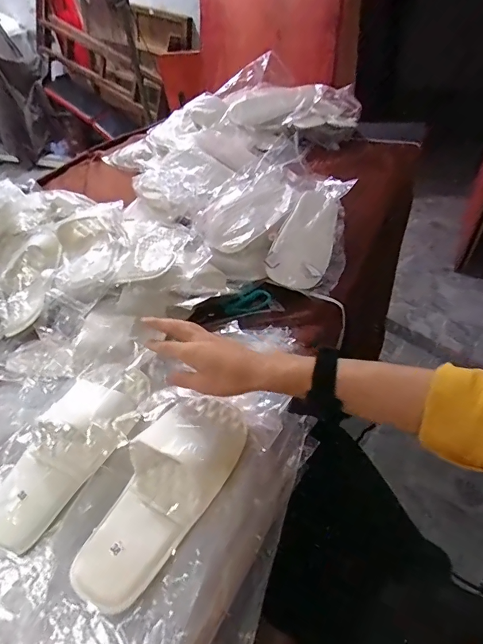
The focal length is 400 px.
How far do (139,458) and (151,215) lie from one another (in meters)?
0.515

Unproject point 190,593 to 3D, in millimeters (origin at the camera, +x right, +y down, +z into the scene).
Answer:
(-45, 241, 360)

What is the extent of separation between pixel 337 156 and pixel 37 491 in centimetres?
108.0

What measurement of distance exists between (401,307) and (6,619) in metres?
1.706

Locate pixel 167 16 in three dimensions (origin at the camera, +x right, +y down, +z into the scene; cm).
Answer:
(-41.5, -171.5, 223.6)

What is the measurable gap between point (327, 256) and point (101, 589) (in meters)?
0.555

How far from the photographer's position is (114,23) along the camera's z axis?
6.740 ft

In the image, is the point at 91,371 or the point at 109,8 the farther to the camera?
the point at 109,8

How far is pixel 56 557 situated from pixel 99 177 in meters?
0.988

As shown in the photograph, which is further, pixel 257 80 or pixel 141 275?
pixel 257 80

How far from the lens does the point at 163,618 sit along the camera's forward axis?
34.5 centimetres

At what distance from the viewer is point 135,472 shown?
430mm

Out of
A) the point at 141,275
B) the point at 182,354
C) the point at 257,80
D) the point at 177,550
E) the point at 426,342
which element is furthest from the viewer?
the point at 426,342

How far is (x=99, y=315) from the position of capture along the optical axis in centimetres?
58.8

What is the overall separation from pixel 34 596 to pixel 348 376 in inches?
13.66

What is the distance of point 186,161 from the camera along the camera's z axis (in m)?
1.004

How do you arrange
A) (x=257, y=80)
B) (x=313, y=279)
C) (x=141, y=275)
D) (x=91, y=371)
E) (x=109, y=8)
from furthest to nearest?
(x=109, y=8), (x=257, y=80), (x=313, y=279), (x=141, y=275), (x=91, y=371)

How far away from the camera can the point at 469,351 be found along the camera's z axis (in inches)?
69.09

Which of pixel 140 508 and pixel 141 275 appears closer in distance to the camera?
pixel 140 508

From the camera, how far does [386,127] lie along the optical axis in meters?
1.135

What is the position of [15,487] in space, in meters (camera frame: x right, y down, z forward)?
(-0.240, 0.175, 0.429)

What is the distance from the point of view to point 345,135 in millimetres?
1107

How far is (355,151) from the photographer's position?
1145mm
